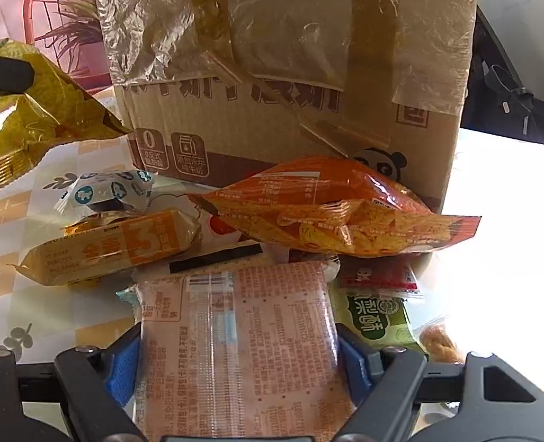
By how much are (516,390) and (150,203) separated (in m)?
0.311

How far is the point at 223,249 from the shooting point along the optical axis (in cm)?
26.9

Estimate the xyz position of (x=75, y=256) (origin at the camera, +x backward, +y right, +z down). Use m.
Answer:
(-0.222, -0.121, 0.021)

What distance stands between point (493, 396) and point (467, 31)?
0.637 feet

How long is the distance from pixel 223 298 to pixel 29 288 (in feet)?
0.698

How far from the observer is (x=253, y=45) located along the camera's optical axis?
0.811 feet

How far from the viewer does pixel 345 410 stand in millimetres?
106

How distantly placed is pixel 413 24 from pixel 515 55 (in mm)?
1277

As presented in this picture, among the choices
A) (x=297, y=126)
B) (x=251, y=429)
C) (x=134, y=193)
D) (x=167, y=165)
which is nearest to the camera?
(x=251, y=429)

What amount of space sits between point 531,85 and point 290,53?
49.73 inches

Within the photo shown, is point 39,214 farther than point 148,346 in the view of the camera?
Yes

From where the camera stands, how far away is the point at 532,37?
3.283 ft

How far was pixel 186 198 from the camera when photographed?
33.5cm

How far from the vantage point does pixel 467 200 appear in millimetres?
318

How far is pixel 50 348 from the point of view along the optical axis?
0.697 ft

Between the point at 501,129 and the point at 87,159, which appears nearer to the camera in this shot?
the point at 87,159

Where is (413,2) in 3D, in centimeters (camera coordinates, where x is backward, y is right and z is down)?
(-18.9, 8.2, -12.3)

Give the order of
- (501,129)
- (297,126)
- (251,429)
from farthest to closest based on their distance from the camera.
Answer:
(501,129)
(297,126)
(251,429)

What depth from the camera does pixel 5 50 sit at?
0.550 feet

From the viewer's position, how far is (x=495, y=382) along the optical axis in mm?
76

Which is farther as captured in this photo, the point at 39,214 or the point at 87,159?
the point at 87,159

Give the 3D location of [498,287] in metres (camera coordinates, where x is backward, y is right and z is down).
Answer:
(-0.236, 0.155, 0.044)

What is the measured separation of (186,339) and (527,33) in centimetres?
142.8
